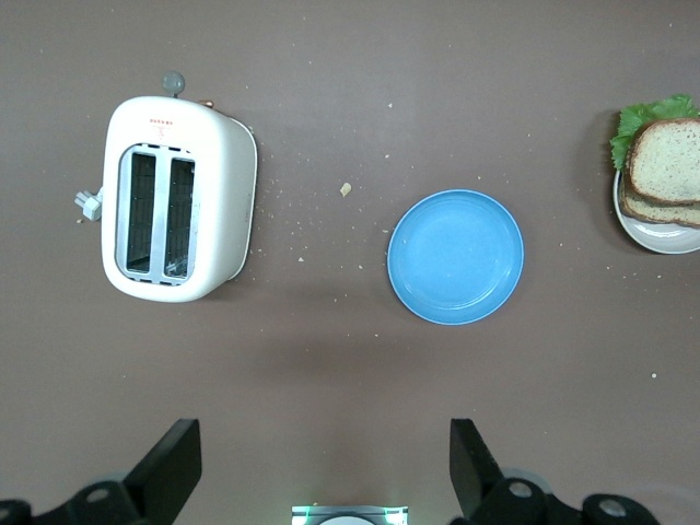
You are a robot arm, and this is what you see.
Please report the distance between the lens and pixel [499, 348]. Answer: 66.4 cm
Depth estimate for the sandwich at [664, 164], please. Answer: 56.4 cm
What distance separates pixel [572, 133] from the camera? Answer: 60.5 cm
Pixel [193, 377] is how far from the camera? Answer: 66.3 cm
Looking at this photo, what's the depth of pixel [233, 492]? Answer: 70.3 cm
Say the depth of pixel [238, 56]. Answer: 57.7 cm
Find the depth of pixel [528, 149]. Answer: 60.8 cm
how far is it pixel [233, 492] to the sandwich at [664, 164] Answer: 81.7 cm
